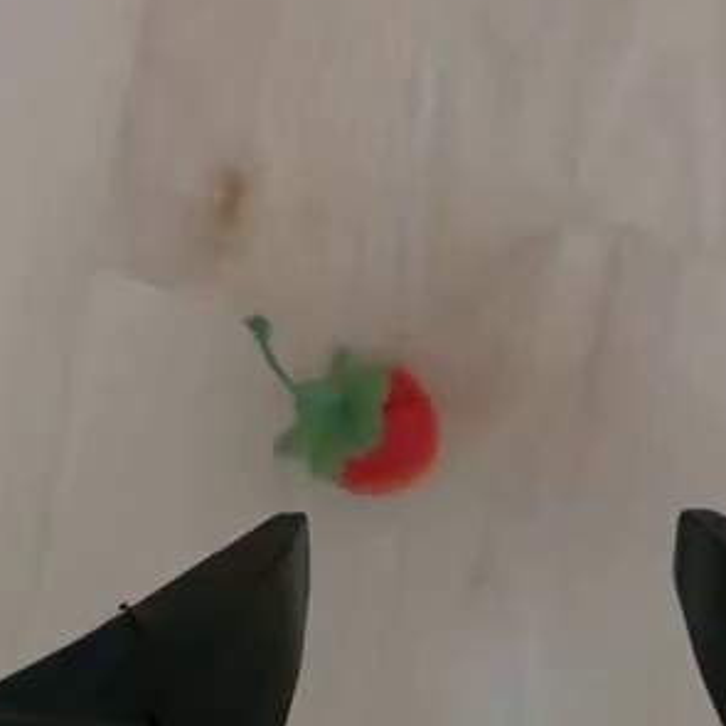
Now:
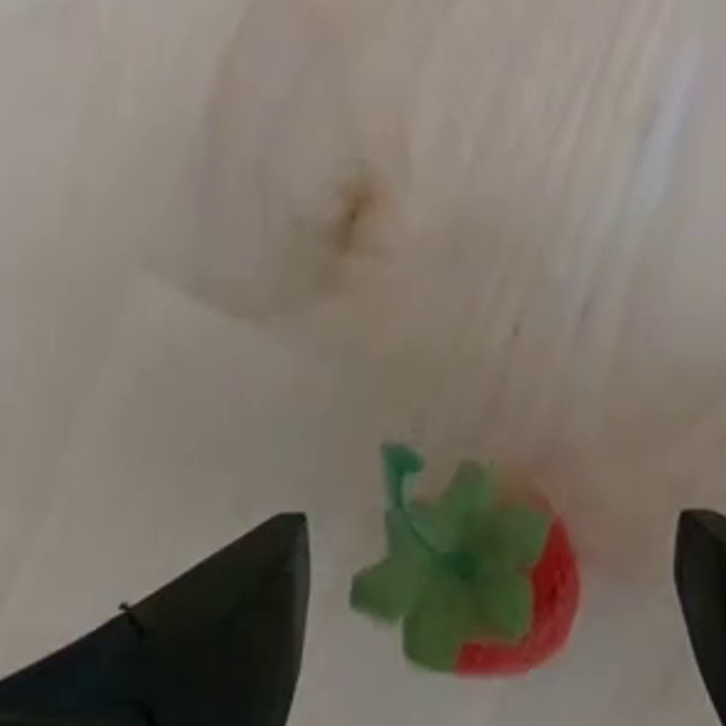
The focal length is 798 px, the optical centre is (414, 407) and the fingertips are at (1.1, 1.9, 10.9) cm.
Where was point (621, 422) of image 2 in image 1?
[443, 305]
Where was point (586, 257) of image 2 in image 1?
[394, 192]
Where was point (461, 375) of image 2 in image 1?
[325, 300]
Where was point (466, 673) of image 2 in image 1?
[360, 489]
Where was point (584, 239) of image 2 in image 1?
[389, 181]
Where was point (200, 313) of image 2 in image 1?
[140, 290]
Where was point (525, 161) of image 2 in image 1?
[337, 138]
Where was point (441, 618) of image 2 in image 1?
[332, 448]
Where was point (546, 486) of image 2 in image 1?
[401, 362]
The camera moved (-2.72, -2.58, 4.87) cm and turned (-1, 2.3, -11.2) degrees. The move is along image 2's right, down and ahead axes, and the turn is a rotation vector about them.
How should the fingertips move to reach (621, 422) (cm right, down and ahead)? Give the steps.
In image 1: (443, 305)
Lens distortion: small
With the camera's turn undone = (443, 305) rotated by (1, -2.3, 11.2) degrees = (432, 295)
Disparity in x = 432 − 621 = -189 px
Pixels from centre = 432 − 414 = 18 px
Depth = (focal length × move right − pixels from centre × move ahead) / disparity = (798 × (-2.72) − 18 × 4.87) / (-189) = (-2170.56 − 87.66) / (-189) = -2258.22 / (-189) = 11.9 cm
Right of the camera = (x − centre x) × depth / focal length = (621 − 414) × 11.9 / 798 = 3.1 cm
Down from the camera = (y − centre y) × depth / focal length = (422 − 407) × 11.9 / 798 = 0.2 cm
From the fingertips = (right, down, depth) − fingertips = (3.1, 0.2, 11.9) − (1.1, 1.9, 10.9) = (2.0, -1.7, 1.0) cm
Would closing now pinch that exact spot? no
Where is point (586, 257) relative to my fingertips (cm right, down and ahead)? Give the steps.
In image 1: (394, 192)
Lens distortion: small
With the camera's turn undone = (394, 192) rotated by (1, -2.3, 11.2) degrees = (406, 174)
Disparity in x = 406 − 586 = -180 px
Pixels from centre = 406 − 414 = -8 px
Depth = (focal length × move right − pixels from centre × move ahead) / disparity = (798 × (-2.72) − (-8) × 4.87) / (-180) = (-2170.56 − (-38.96)) / (-180) = -2131.6 / (-180) = 11.8 cm
Right of the camera = (x − centre x) × depth / focal length = (586 − 414) × 11.8 / 798 = 2.5 cm
Down from the camera = (y − centre y) × depth / focal length = (257 − 407) × 11.8 / 798 = -2.2 cm
From the fingertips = (right, down, depth) − fingertips = (2.5, -2.2, 11.8) − (1.1, 1.9, 10.9) = (1.4, -4.1, 0.9) cm
Would closing now pinch that exact spot? no
